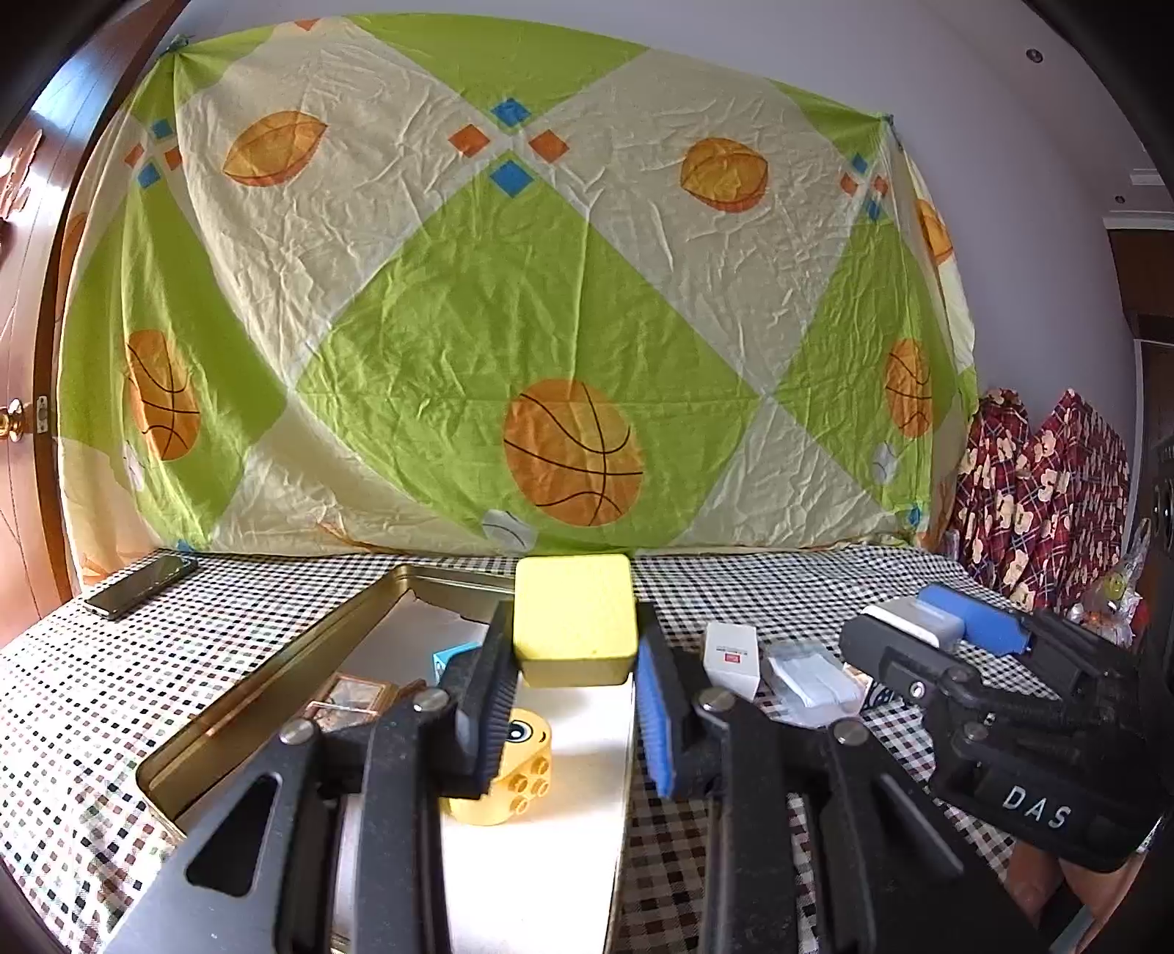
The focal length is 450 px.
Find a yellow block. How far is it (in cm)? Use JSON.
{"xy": [572, 604], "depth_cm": 10.7}
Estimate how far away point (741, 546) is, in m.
0.559
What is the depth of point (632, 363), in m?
0.467
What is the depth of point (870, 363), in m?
0.531
